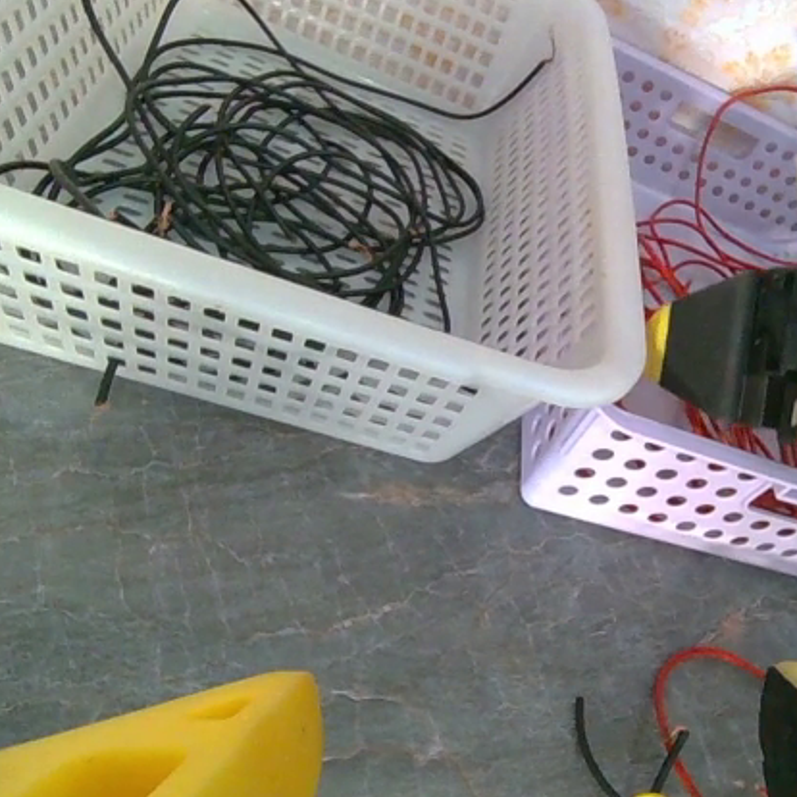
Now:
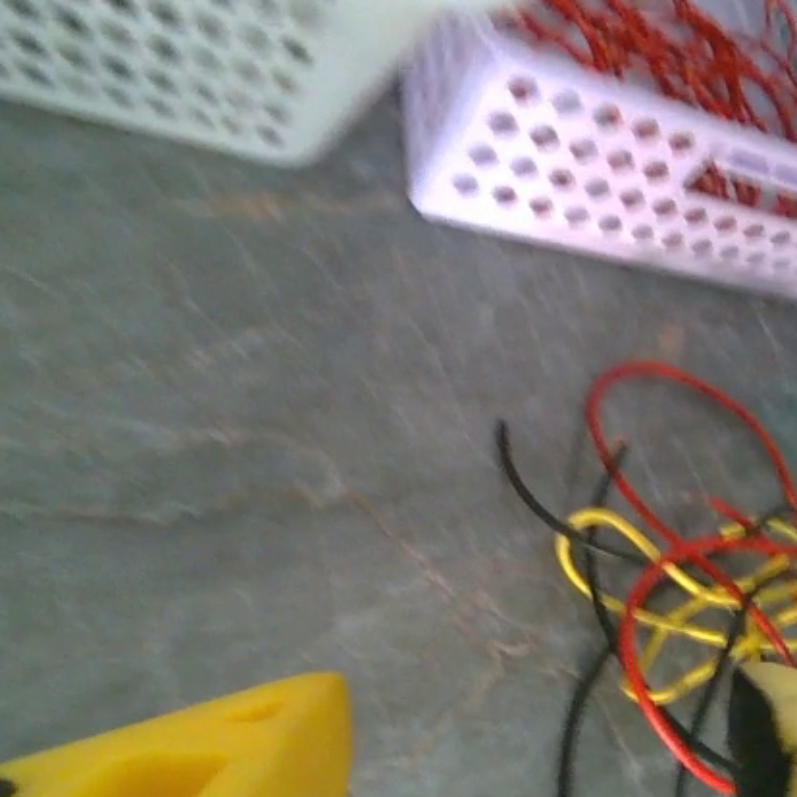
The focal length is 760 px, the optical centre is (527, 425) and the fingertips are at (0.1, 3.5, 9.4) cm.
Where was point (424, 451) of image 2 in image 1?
[512, 720]
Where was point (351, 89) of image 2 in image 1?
[485, 427]
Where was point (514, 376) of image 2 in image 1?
[593, 653]
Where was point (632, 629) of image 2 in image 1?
out of view
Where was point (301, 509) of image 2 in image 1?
[407, 766]
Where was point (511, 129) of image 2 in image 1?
[608, 459]
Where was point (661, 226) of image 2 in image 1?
[729, 530]
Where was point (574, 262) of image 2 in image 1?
[653, 552]
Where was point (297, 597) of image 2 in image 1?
out of view
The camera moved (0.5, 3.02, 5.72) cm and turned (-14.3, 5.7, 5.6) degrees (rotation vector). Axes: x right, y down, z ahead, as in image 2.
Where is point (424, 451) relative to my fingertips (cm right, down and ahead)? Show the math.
Same point in image 1: (512, 720)
Lens distortion: small
With the camera's turn undone = (512, 720) rotated by (14.3, -5.7, -5.6) degrees = (457, 522)
Shift in y = 522 - 451 = 71 px
Pixels from centre = 522 - 425 = 97 px
Depth = (focal length · move down - pixels from centre · move ahead) / shift = (760 · 3.02 - 97 · 5.72) / 71 = (2295.2 - 554.84) / 71 = 1740.36 / 71 = 24.5 cm
Right of the camera = (x - centre x) · depth / focal length = (424 - 527) · 24.5 / 760 = -3.3 cm
Down from the camera = (y - centre y) · depth / focal length = (451 - 425) · 24.5 / 760 = 0.8 cm
From the fingertips = (right, down, depth) - fingertips = (-3.3, 0.8, 24.5) - (0.1, 3.5, 9.4) = (-3.4, -2.7, 15.1) cm
If I closed now, would that point be between the fingertips? no
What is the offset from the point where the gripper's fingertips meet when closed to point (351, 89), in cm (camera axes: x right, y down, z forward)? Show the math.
Same point in image 1: (485, 427)
Lens distortion: small
With the camera's turn undone = (485, 427) rotated by (14.3, -5.7, -5.6) degrees = (397, 241)
Shift in y = 241 - 89 = 152 px
Pixels from centre = 241 - 425 = -184 px
Depth = (focal length · move down - pixels from centre · move ahead) / shift = (760 · 3.02 - (-184) · 5.72) / 152 = (2295.2 - (-1052.48)) / 152 = 3347.68 / 152 = 22.0 cm
Right of the camera = (x - centre x) · depth / focal length = (351 - 527) · 22.0 / 760 = -5.1 cm
Down from the camera = (y - centre y) · depth / focal length = (89 - 425) · 22.0 / 760 = -9.7 cm
From the fingertips = (right, down, depth) - fingertips = (-5.1, -9.7, 22.0) - (0.1, 3.5, 9.4) = (-5.2, -13.2, 12.6) cm
If I closed now, would that point be between the fingertips? no
